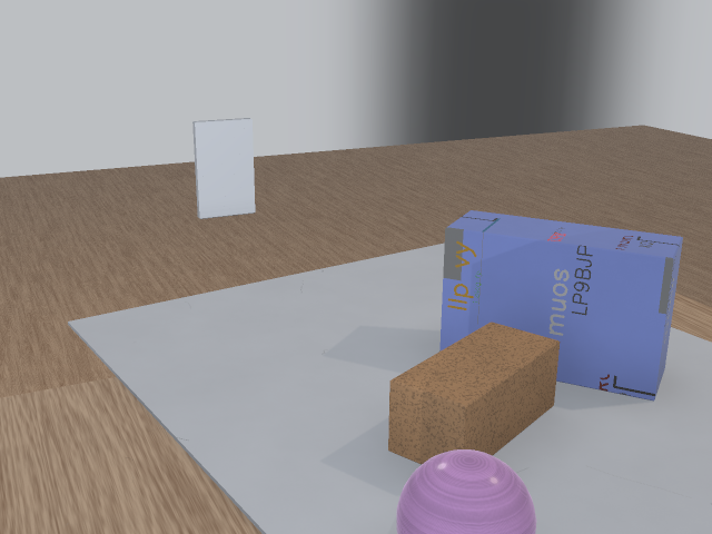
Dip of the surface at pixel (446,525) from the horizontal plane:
63 degrees
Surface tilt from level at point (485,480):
23 degrees
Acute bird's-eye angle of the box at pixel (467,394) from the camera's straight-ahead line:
38 degrees
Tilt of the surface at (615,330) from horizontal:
90 degrees
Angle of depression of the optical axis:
19 degrees
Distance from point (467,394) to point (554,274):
0.125 metres
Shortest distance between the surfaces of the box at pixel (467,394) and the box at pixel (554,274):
0.023 metres
